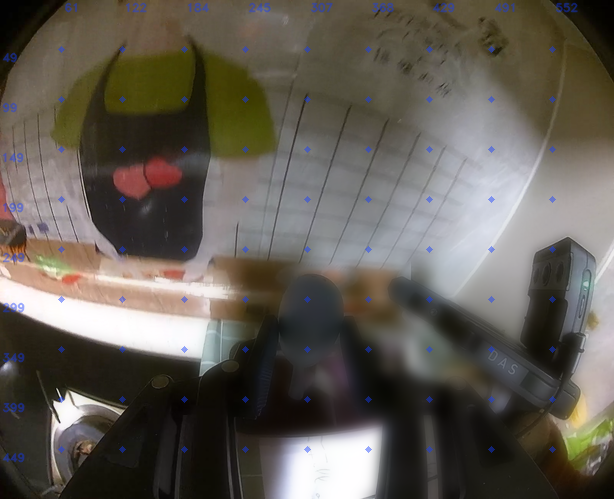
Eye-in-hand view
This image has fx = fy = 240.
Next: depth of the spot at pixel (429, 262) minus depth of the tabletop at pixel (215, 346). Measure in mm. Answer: 55
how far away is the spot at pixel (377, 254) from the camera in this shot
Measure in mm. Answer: 313
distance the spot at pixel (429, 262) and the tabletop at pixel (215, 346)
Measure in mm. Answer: 345
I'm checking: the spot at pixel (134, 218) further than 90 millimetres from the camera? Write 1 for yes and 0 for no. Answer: 1
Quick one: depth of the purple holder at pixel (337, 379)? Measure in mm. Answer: 219
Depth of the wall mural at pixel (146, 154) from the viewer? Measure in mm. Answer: 173
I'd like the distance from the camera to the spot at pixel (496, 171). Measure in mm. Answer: 240
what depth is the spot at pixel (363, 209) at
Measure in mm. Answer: 259
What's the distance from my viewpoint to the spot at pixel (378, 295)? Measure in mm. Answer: 367
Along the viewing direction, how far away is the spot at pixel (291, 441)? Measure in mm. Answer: 227
